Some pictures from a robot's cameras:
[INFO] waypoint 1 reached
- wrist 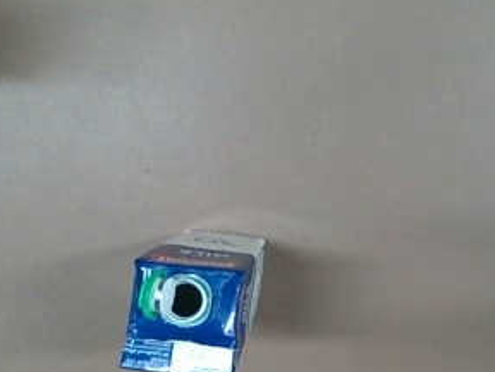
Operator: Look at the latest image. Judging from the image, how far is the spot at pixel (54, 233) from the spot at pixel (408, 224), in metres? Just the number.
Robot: 0.327
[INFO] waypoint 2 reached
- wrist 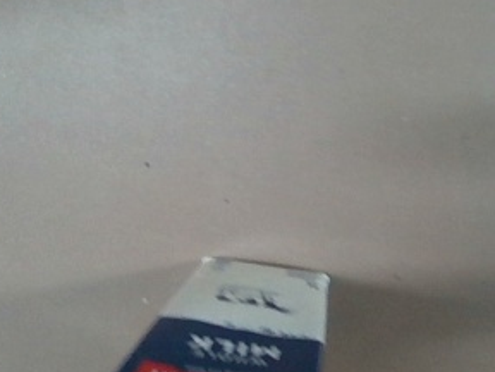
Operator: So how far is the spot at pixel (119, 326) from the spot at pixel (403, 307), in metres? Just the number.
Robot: 0.173
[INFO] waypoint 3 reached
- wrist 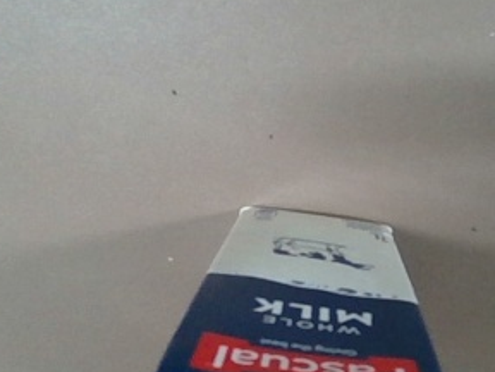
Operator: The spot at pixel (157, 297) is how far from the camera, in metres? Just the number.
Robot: 0.346
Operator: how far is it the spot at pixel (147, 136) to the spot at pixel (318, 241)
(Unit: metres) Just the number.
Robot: 0.108
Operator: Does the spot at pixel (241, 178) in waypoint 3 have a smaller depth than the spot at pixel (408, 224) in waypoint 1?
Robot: Yes.
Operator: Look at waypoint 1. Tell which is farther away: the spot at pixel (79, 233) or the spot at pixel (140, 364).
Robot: spot at pixel (79, 233)
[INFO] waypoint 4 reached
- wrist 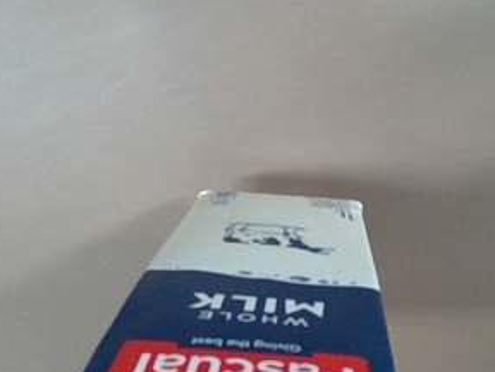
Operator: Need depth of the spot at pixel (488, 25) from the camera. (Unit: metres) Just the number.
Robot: 0.336
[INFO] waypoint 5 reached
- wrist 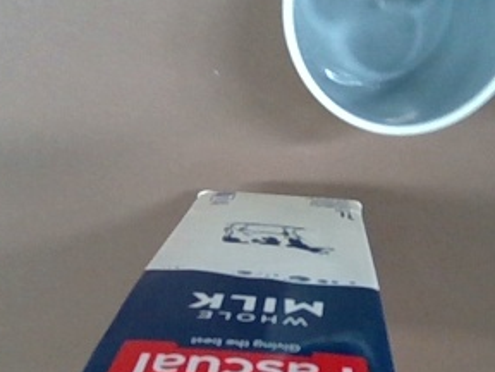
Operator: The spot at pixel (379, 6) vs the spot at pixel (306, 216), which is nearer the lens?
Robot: spot at pixel (306, 216)
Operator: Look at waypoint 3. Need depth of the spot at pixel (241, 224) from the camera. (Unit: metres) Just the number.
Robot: 0.289
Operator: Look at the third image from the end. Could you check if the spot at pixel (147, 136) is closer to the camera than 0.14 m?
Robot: No.
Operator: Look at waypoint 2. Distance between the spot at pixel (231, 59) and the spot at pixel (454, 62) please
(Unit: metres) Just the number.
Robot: 0.121
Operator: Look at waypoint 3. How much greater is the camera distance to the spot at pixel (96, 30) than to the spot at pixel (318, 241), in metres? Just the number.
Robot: 0.053
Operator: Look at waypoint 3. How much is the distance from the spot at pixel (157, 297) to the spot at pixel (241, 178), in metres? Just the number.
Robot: 0.077
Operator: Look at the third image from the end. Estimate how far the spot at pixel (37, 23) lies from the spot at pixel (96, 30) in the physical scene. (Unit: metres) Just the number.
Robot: 0.029
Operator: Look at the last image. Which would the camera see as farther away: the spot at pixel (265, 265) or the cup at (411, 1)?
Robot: cup at (411, 1)
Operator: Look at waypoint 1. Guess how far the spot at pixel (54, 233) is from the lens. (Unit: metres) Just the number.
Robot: 0.629
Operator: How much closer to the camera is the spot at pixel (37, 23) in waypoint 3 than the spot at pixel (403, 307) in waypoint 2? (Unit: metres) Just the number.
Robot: 0.056
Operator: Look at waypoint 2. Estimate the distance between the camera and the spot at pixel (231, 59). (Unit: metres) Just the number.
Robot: 0.379
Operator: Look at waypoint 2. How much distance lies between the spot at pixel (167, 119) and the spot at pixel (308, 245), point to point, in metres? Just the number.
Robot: 0.107
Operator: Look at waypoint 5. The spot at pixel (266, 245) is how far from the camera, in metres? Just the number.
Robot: 0.236
